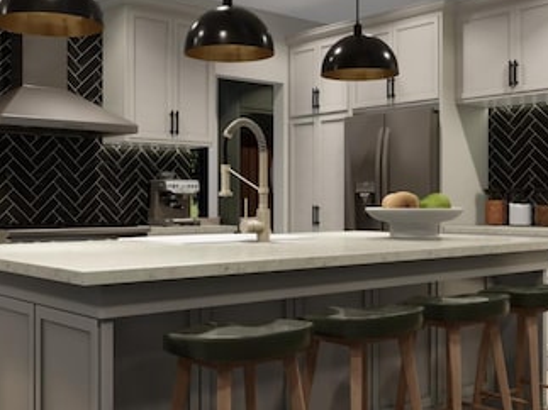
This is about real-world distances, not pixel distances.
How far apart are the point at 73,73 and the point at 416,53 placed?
102 inches

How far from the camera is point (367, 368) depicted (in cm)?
345

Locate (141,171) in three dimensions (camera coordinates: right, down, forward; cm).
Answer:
(-106, -26, 624)

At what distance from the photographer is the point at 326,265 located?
278 cm

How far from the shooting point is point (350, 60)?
4122mm

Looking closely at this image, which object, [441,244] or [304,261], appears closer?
[304,261]

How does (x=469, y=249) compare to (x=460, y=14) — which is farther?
(x=460, y=14)

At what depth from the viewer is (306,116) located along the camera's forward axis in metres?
6.99

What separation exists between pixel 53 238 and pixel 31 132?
2.75 ft

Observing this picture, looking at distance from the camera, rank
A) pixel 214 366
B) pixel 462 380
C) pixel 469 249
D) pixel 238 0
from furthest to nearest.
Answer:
pixel 238 0
pixel 462 380
pixel 469 249
pixel 214 366

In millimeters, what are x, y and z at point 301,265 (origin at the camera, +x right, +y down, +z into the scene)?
(92, 204, 2689)

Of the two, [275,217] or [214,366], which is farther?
[275,217]

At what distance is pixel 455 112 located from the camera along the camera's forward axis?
232 inches

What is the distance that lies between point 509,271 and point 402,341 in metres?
0.97

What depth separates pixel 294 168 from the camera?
7.22 metres

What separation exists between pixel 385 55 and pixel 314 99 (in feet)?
8.95

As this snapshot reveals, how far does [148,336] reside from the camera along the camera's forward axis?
8.84 feet

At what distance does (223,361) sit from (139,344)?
46cm

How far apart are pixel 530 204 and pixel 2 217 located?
3.78 m

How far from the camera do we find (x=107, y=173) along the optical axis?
604 cm

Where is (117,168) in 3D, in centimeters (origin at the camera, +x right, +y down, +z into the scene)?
(-122, -29, 611)

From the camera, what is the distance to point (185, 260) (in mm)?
2541

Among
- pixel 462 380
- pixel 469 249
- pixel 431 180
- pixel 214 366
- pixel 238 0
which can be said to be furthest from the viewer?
pixel 238 0
